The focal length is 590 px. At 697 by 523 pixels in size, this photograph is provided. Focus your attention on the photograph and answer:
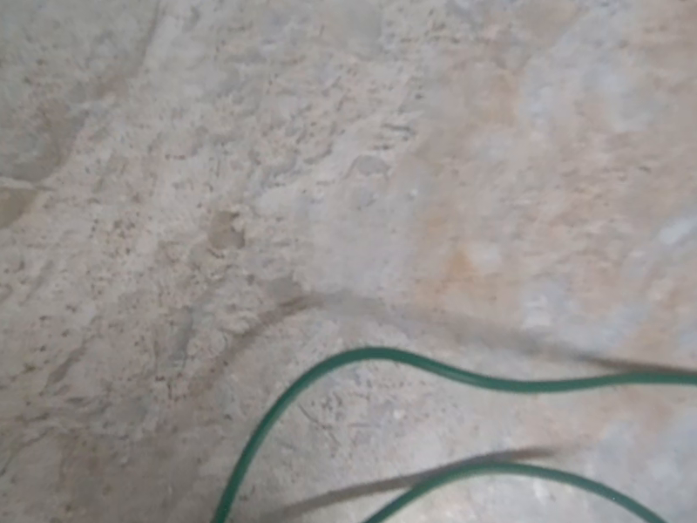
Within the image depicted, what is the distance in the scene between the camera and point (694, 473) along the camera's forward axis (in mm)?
117

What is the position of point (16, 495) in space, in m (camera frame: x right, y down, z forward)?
(-0.053, 0.035, 0.084)

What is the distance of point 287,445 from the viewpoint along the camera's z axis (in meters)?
0.096

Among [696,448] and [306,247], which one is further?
[696,448]

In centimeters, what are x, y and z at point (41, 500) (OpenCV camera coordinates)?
(-4.9, 3.6, 8.5)

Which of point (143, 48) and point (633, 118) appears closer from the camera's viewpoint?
point (143, 48)

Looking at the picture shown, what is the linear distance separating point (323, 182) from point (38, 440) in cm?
6.0

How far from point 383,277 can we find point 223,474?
0.132 ft

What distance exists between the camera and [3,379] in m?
0.083

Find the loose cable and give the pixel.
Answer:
[369,353]

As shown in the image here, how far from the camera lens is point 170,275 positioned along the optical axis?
0.296 feet

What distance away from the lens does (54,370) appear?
0.085 metres

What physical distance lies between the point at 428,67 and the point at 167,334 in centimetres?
5.9

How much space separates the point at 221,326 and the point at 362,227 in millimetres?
28

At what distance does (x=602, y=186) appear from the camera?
111 mm

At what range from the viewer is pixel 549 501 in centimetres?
10.9

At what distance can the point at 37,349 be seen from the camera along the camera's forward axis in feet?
0.277
